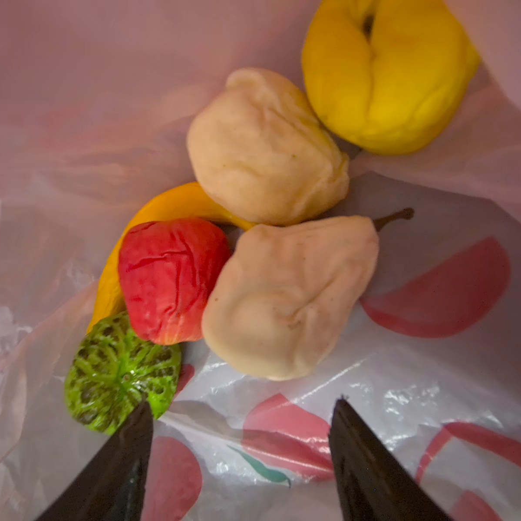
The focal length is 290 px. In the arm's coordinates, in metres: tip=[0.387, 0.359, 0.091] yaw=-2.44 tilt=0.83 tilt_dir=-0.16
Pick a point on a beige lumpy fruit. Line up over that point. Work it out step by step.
Beige lumpy fruit: at (297, 272)
Spot straight below the gripper: (325, 372)
Error right in the picture ≈ 0.006 m (measured parallel to the ground, though from here the point appears left of the landing spot)
Error up in the picture ≈ 0.047 m
Picture right, in the arm's axes = (cos(yaw), sin(yaw)) = (cos(-2.44), sin(-2.44)) = (-0.764, -0.645)
Picture up, in the arm's axes = (-sin(yaw), cos(yaw)) = (0.645, -0.764)
Move = error right × picture right + error up × picture up = 0.006 × (-0.764, -0.645) + 0.047 × (0.645, -0.764) = (0.026, -0.040) m
Target = tip + move = (0.387, 0.359) + (0.026, -0.040) = (0.413, 0.319) m
Length of the move = √(0.026² + (-0.040)²) = 0.048 m
Lined up to begin with (within 0.02 m)? 0.048 ≥ 0.02, so no
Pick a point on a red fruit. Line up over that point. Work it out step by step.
Red fruit: at (172, 254)
Spot straight below the gripper: (325, 372)
Error right in the picture ≈ -0.060 m
Error up in the picture ≈ 0.058 m
Picture right, in the arm's axes = (cos(yaw), sin(yaw)) = (cos(-2.44), sin(-2.44)) = (-0.764, -0.645)
Picture up, in the arm's axes = (-sin(yaw), cos(yaw)) = (0.645, -0.764)
Move = error right × picture right + error up × picture up = -0.060 × (-0.764, -0.645) + 0.058 × (0.645, -0.764) = (0.083, -0.006) m
Target = tip + move = (0.387, 0.359) + (0.083, -0.006) = (0.470, 0.353) m
Length of the move = √(0.083² + (-0.006)²) = 0.083 m
Lined up to begin with (within 0.02 m)? 0.083 ≥ 0.02, so no
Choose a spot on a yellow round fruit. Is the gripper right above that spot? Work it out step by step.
Yellow round fruit: at (389, 55)
Spot straight below the gripper: (325, 372)
Error right in the picture ≈ 0.045 m
Error up in the picture ≈ 0.127 m
Picture right, in the arm's axes = (cos(yaw), sin(yaw)) = (cos(-2.44), sin(-2.44)) = (-0.764, -0.645)
Picture up, in the arm's axes = (-sin(yaw), cos(yaw)) = (0.645, -0.764)
Move = error right × picture right + error up × picture up = 0.045 × (-0.764, -0.645) + 0.127 × (0.645, -0.764) = (0.048, -0.126) m
Target = tip + move = (0.387, 0.359) + (0.048, -0.126) = (0.435, 0.233) m
Length of the move = √(0.048² + (-0.126)²) = 0.135 m
Lined up (within 0.02 m)? 0.135 ≥ 0.02, so no
